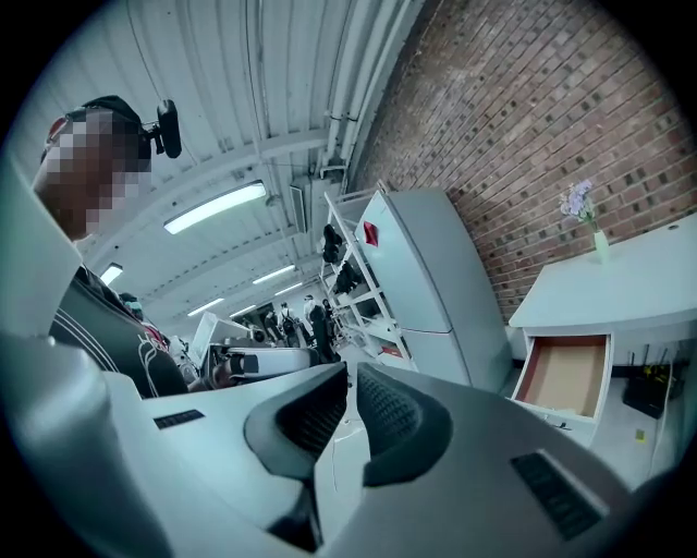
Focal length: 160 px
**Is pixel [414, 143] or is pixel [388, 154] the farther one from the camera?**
I'd go with pixel [388, 154].

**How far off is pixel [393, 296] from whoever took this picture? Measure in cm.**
Looks like 119.4 cm.

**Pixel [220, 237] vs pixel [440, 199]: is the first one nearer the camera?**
no

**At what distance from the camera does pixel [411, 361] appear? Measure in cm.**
It's roughly 129.7 cm from the lens.

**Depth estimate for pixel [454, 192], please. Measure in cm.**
102.6 cm or so.

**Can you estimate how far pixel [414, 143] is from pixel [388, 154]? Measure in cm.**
It's about 37.8 cm.

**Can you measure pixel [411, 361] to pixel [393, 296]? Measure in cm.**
I'd say 61.8 cm.

